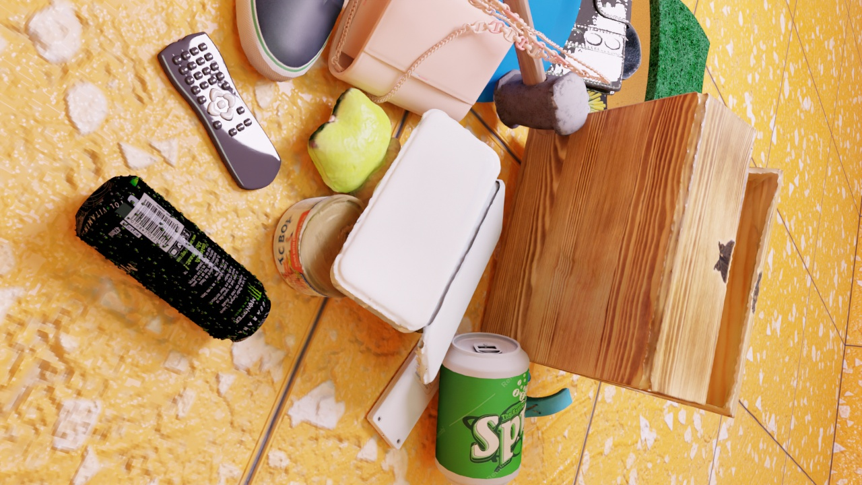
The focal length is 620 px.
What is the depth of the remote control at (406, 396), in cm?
62.2
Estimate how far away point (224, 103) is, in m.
0.468
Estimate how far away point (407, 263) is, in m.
0.516
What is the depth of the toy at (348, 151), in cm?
55.0
